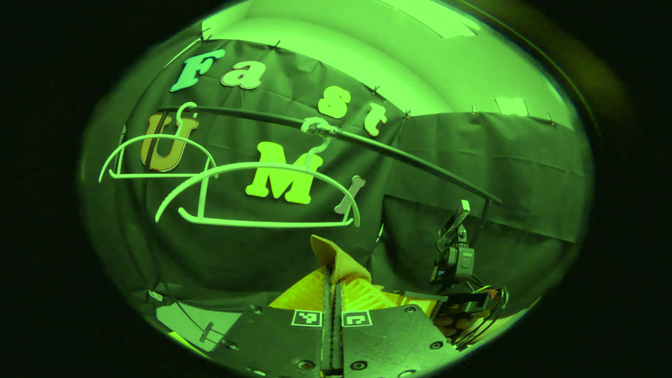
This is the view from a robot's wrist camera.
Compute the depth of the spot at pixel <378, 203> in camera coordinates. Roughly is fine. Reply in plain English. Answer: From the look of it, the spot at pixel <378, 203> is 40 in from the camera.
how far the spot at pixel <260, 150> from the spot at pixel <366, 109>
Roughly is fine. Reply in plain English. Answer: From the spot at pixel <260, 150> to the spot at pixel <366, 109> it is 26 in.
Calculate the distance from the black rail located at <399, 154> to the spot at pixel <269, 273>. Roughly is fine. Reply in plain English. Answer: The black rail located at <399, 154> and the spot at pixel <269, 273> are 39 in apart.
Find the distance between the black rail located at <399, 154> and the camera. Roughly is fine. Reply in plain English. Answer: The black rail located at <399, 154> sits 9 in from the camera.
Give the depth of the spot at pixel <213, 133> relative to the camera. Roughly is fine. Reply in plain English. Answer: The scene depth at the spot at pixel <213, 133> is 22 in.
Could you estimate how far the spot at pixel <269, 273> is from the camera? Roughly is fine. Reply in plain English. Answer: The photo places the spot at pixel <269, 273> at a depth of 33 in.
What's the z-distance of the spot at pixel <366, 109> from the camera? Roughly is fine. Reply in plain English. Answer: The depth of the spot at pixel <366, 109> is 35 in.
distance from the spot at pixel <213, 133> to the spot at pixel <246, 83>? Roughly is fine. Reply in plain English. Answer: The straight-line distance between the spot at pixel <213, 133> and the spot at pixel <246, 83> is 13 in.
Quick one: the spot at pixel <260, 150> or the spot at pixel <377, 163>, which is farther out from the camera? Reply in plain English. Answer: Of the spot at pixel <377, 163> and the spot at pixel <260, 150>, the more distant from the viewpoint is the spot at pixel <377, 163>.
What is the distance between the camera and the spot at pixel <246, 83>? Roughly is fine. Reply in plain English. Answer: The camera sees the spot at pixel <246, 83> at a depth of 22 in.
